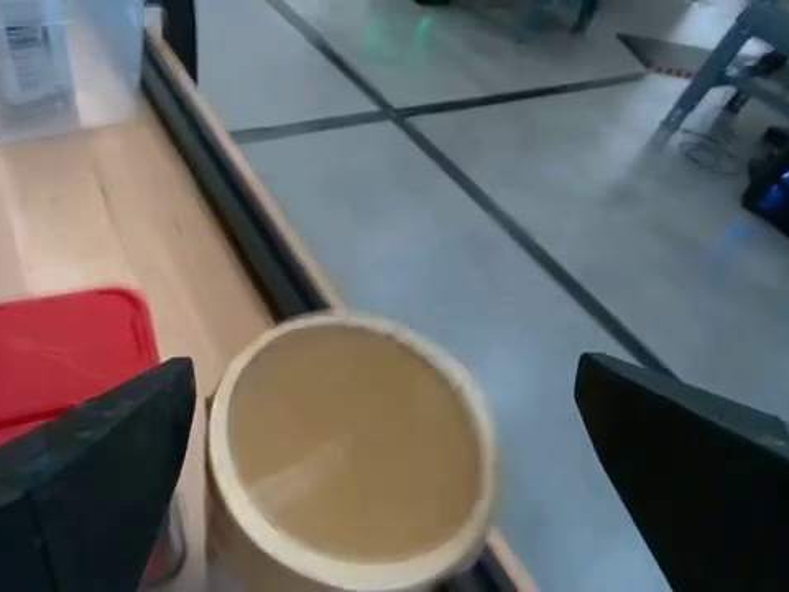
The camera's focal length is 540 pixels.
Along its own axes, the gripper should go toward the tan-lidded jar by 6 mm left and 12 mm down.
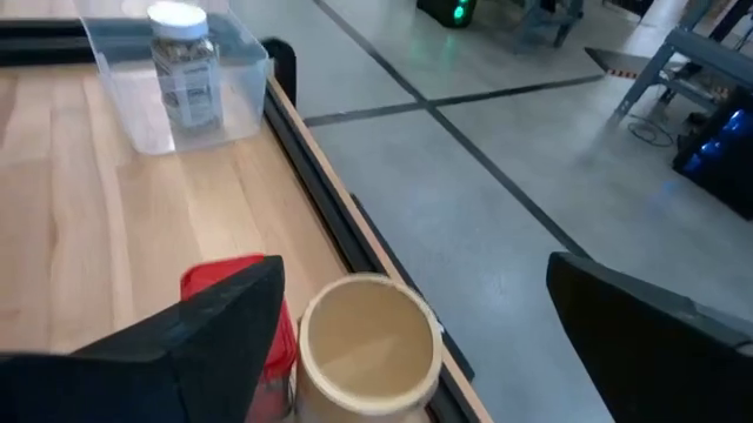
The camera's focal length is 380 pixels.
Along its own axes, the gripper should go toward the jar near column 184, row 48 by 171 mm left and 73 mm up.
